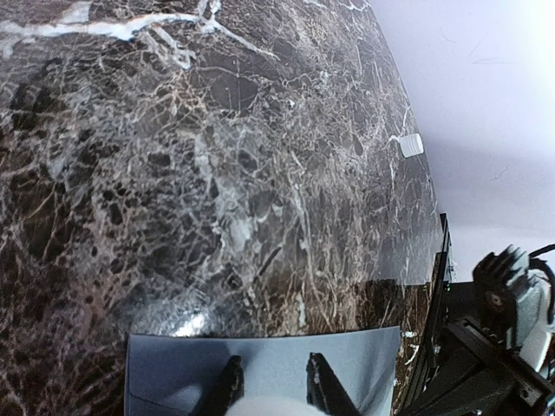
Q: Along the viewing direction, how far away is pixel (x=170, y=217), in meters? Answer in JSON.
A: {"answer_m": 0.087}
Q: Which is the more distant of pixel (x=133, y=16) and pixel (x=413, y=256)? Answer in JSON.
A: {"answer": "pixel (x=413, y=256)"}
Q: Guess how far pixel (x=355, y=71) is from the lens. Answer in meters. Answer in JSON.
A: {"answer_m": 0.238}
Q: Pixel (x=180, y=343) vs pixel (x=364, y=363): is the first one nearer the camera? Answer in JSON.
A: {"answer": true}
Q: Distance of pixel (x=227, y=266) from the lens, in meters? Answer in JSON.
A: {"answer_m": 0.102}
